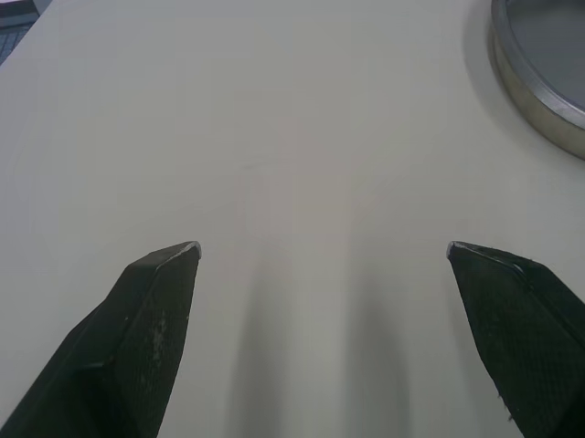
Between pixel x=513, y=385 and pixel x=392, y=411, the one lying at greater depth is pixel x=392, y=411.
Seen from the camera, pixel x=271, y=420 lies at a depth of 4.9 inches.
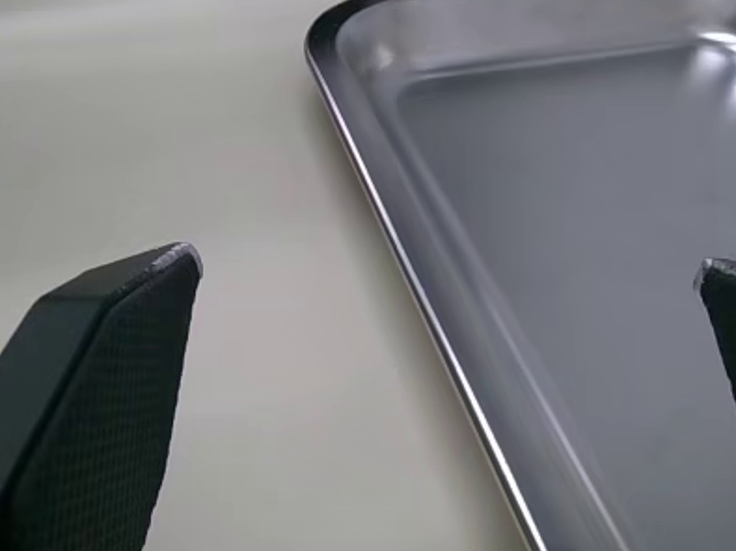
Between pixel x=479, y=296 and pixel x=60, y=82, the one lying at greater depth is pixel x=60, y=82.
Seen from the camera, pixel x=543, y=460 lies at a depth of 5.5 inches.
